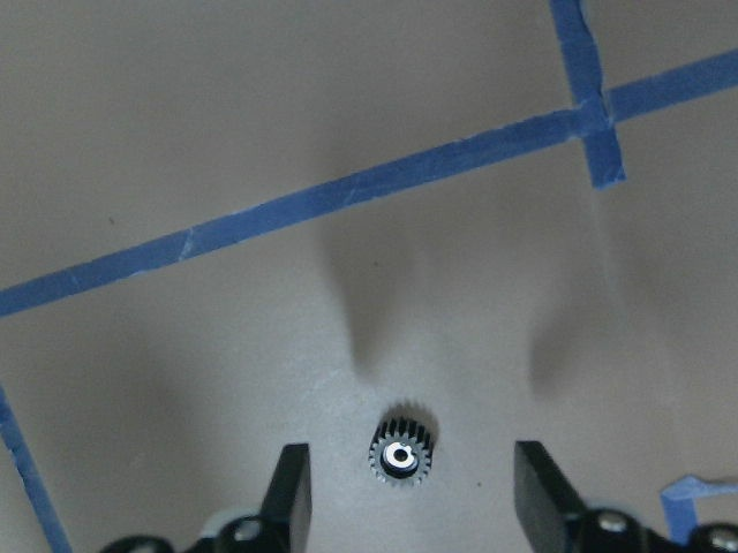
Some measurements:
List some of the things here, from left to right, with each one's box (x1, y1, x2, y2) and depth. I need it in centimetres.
blue tape: [0, 386, 73, 553]; 21.7 cm
blue tape: [0, 111, 592, 317]; 16.7 cm
small black gear: [369, 418, 432, 487]; 18.8 cm
blue tape: [550, 0, 626, 189]; 15.7 cm
blue tape: [608, 50, 738, 122]; 15.3 cm
blue tape: [661, 476, 738, 545]; 17.9 cm

